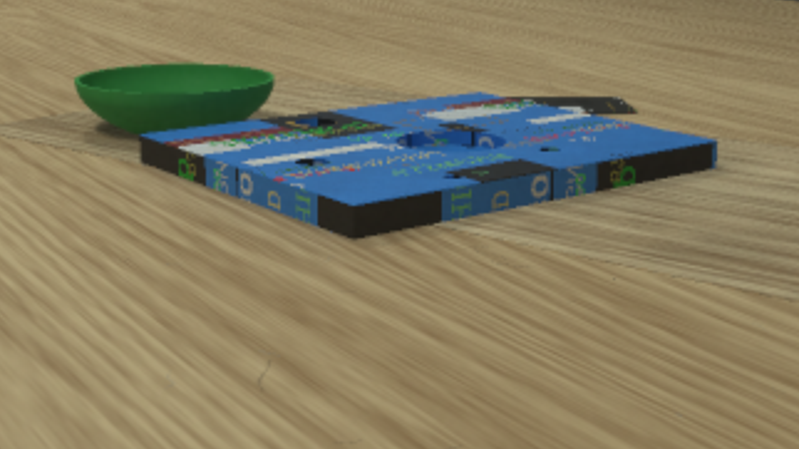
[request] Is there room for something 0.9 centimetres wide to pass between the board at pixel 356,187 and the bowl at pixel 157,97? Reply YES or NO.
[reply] YES.
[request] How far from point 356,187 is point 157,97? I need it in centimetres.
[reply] 17.7
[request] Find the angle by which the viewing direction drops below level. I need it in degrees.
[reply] 15
